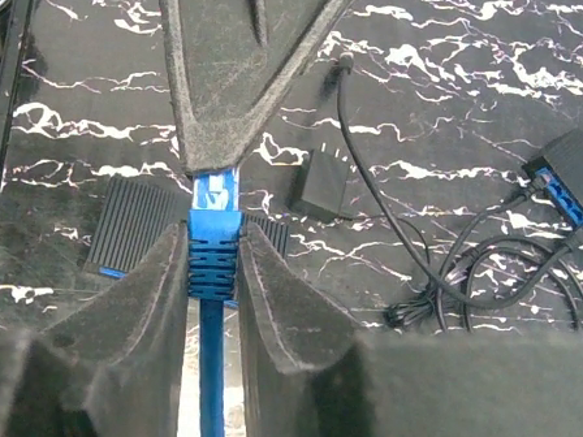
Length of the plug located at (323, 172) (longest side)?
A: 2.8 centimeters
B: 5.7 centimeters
B
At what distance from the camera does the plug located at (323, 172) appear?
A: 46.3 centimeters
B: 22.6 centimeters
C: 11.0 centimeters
A
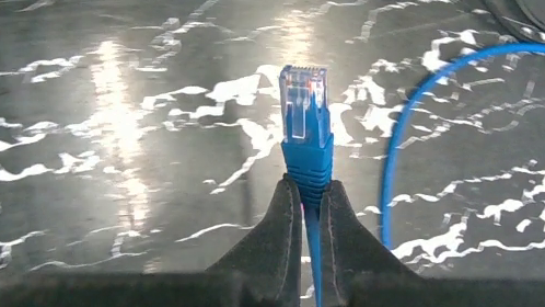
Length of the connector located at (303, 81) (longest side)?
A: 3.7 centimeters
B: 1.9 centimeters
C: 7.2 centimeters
A
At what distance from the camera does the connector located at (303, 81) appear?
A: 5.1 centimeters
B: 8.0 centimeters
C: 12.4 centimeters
C
